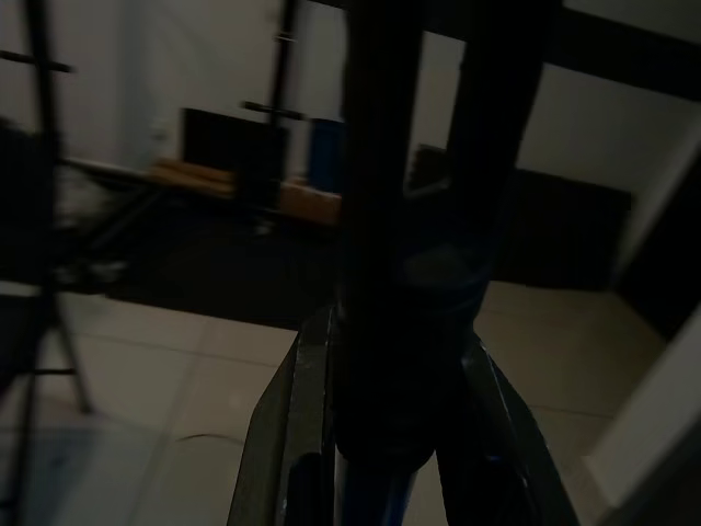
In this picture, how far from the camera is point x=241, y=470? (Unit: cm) about 6.5 centimeters
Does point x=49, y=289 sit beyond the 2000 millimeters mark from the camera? nope
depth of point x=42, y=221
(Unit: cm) about 82.6 centimeters
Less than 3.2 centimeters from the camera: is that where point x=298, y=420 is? nope
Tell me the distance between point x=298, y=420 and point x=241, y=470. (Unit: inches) about 0.4 inches
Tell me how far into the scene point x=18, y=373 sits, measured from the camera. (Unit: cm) about 78.8 centimeters
